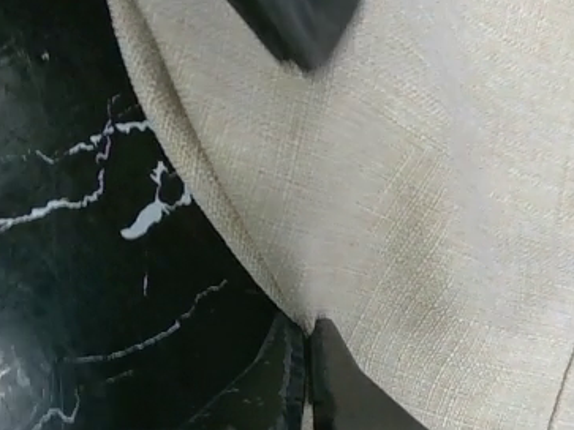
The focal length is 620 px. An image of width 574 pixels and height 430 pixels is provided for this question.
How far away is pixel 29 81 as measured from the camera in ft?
0.433

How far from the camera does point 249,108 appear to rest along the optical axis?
0.144 meters

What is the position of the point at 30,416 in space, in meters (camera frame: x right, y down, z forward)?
(-0.055, 0.044, 0.134)

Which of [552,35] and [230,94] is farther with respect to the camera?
[552,35]

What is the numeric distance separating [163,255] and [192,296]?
0.038ft

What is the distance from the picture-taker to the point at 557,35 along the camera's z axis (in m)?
0.171

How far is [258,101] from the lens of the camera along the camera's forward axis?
14.4 cm

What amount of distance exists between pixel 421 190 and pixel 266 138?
42 mm

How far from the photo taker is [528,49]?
16.8 centimetres

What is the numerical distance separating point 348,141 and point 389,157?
1.1 cm

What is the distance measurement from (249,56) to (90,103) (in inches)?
1.42

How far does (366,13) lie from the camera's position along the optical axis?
0.495 ft

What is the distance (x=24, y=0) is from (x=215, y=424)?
9.8 centimetres

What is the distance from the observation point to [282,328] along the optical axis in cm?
13.4

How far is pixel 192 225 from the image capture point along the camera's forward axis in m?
0.144

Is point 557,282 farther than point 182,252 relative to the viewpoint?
Yes

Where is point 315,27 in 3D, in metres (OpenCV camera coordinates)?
(0.004, -0.023, 0.078)

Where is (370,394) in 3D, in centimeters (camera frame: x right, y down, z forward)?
(1.3, 2.8, 9.3)

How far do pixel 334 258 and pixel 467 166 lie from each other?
0.043m

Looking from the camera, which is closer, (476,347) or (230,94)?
(230,94)

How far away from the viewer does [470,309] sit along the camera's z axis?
6.40 inches
